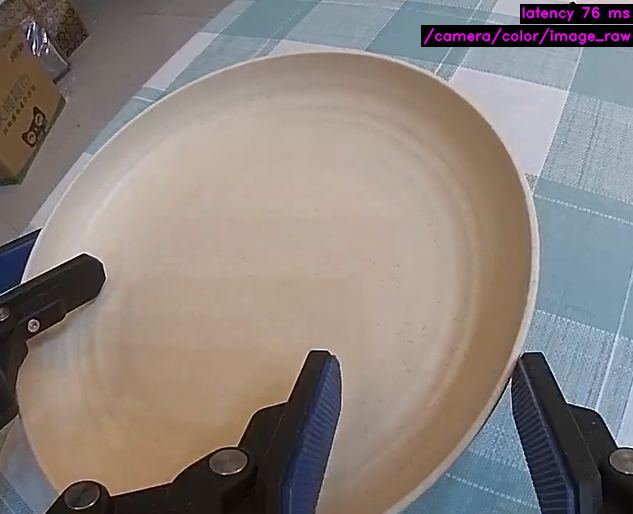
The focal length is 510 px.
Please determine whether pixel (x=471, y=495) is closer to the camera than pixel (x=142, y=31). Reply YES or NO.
YES

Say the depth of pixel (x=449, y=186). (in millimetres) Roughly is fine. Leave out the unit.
171

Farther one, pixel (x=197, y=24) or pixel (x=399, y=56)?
pixel (x=197, y=24)

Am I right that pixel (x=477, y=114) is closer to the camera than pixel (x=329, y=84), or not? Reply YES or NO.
YES

